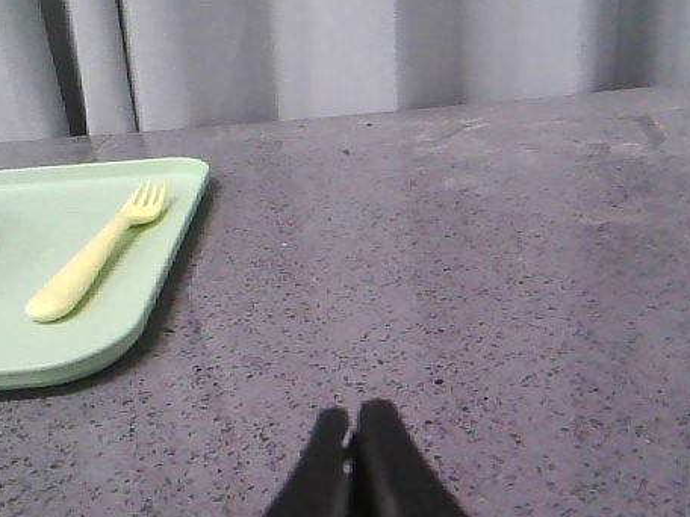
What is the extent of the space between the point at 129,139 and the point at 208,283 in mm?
308

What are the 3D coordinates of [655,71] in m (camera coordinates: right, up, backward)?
(0.275, 0.165, -0.662)

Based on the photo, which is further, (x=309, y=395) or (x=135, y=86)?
(x=135, y=86)

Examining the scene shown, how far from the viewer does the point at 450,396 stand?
272 mm

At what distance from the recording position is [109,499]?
237mm

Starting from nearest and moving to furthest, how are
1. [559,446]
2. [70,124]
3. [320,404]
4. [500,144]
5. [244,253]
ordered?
[559,446] < [320,404] < [244,253] < [500,144] < [70,124]

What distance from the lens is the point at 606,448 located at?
24.1cm

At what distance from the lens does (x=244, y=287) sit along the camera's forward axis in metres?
0.365

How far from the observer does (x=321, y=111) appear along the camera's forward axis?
67.2 cm

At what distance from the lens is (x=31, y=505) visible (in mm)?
238

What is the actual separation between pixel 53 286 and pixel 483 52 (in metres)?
0.437

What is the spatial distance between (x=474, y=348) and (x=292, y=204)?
198 millimetres

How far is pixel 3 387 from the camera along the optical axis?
29.0 centimetres

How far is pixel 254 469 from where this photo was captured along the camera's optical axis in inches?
9.62

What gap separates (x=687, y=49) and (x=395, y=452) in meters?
0.657

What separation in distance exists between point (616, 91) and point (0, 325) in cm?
53.4

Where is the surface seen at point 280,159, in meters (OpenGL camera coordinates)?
(-0.048, 0.074, -0.553)

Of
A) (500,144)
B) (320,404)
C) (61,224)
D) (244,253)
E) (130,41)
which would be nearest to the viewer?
(320,404)

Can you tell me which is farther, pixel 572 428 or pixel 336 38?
pixel 336 38

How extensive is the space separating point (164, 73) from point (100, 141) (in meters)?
0.080

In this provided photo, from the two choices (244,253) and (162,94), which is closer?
(244,253)

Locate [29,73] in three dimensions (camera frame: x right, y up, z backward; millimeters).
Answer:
(-273, 160, -653)

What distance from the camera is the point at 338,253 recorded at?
393 millimetres
